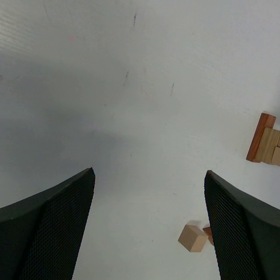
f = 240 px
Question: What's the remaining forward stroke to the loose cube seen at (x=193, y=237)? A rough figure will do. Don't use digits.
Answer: Four centimetres

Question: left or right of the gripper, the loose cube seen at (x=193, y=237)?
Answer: Right

